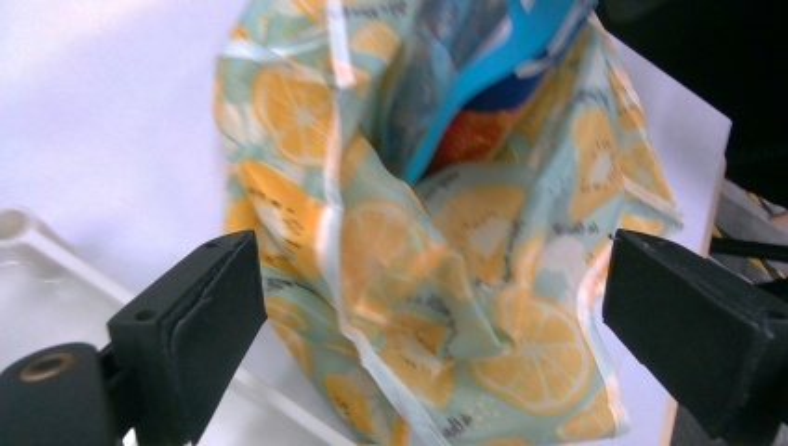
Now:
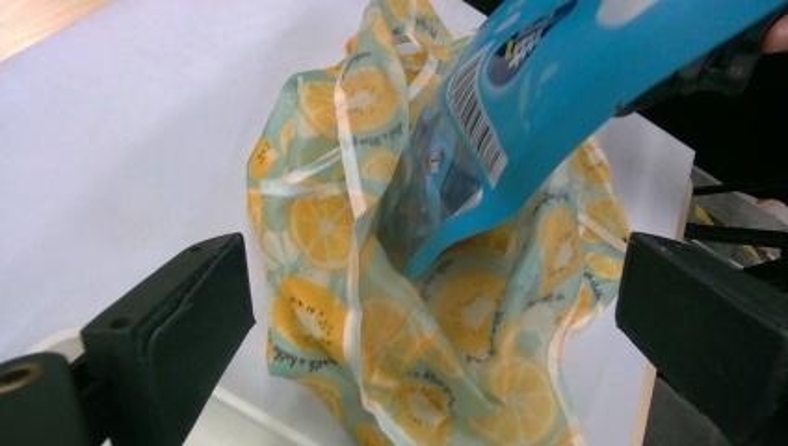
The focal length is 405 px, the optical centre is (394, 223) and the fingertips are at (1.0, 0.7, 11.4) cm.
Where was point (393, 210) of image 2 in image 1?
[388, 116]
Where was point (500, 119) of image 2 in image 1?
out of view
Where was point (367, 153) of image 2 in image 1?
[361, 26]
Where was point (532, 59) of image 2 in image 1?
out of view
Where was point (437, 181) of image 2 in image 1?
[448, 42]
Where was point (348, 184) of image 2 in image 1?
[334, 56]
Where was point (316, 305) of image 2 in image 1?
[284, 200]
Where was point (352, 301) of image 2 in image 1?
[331, 196]
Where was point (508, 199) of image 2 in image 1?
[549, 18]
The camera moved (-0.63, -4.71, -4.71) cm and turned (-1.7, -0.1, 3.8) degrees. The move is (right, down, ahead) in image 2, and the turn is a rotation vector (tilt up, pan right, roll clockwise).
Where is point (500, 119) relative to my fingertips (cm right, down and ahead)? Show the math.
Same point in image 1: out of view, so can't triangulate
Depth by eye: about 13.1 cm
Right of the camera = (x - centre x) * depth / focal length = (500 - 394) * 13.1 / 405 = 3.4 cm
Down from the camera = (y - centre y) * depth / focal length = (119 - 223) * 13.1 / 405 = -3.4 cm
From the fingertips = (right, down, depth) - fingertips = (3.4, -3.4, 13.1) - (1.0, 0.7, 11.4) = (2.4, -4.1, 1.7) cm
Between the fingers? no
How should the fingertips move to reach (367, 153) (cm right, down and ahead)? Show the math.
Same point in image 1: (361, 26)
Lens distortion: small
Corrected for the turn = (361, 26) rotated by (1.7, 0.1, -3.8) degrees = (348, 14)
Parallax in y = 14 - 153 = -139 px
Pixels from centre = 14 - 223 = -209 px
Depth = (focal length * move down - pixels from centre * move ahead) / parallax = (405 * (-4.71) - (-209) * (-4.71)) / (-139) = (-1907.55 - 984.39) / (-139) = -2891.94 / (-139) = 20.8 cm
Right of the camera = (x - centre x) * depth / focal length = (367 - 394) * 20.8 / 405 = -1.4 cm
Down from the camera = (y - centre y) * depth / focal length = (153 - 223) * 20.8 / 405 = -3.6 cm
From the fingertips = (right, down, depth) - fingertips = (-1.4, -3.6, 20.8) - (1.0, 0.7, 11.4) = (-2.4, -4.3, 9.4) cm
Between the fingers? no
